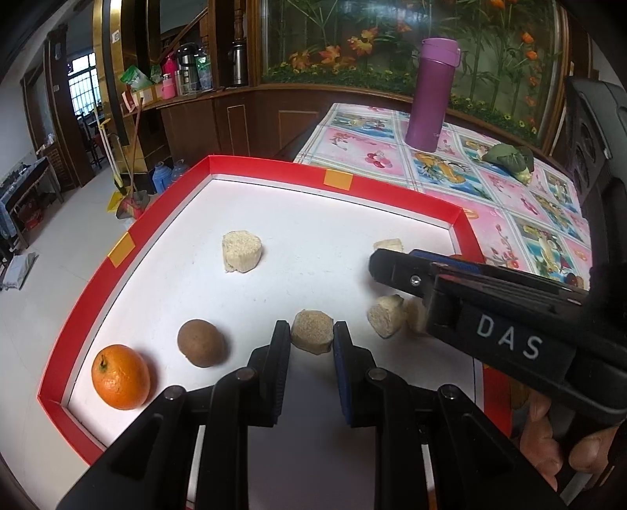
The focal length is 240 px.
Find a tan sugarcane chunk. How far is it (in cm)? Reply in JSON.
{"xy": [312, 331], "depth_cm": 11.3}
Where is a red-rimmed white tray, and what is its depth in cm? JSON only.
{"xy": [129, 251], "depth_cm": 13.5}
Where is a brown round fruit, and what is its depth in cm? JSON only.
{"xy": [201, 343], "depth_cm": 9.9}
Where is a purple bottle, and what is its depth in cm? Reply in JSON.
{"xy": [431, 94], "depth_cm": 27.7}
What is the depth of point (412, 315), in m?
0.125
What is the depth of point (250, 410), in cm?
6.4
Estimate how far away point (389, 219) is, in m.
0.200
